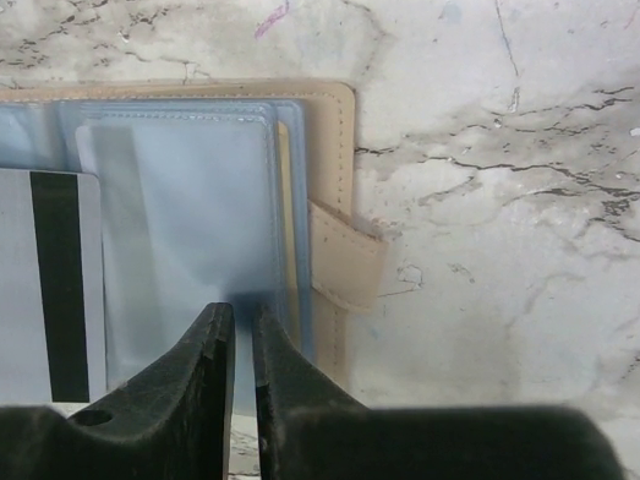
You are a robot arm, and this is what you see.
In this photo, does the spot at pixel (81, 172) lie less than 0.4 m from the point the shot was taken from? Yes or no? Yes.
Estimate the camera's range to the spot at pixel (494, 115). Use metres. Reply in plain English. From the viewpoint of this photo, the spot at pixel (494, 115) is 0.133 m away.
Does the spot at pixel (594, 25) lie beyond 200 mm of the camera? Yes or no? No.
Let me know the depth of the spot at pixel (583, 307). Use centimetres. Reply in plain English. From where the picture was taken, the spot at pixel (583, 307) is about 14.7 cm away.
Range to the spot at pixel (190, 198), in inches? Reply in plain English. The range from the camera to the spot at pixel (190, 198) is 5.7 in.
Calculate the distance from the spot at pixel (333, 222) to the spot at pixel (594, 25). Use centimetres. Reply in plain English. In the real scene, the spot at pixel (333, 222) and the spot at pixel (594, 25) are separated by 7.4 cm, point to point.
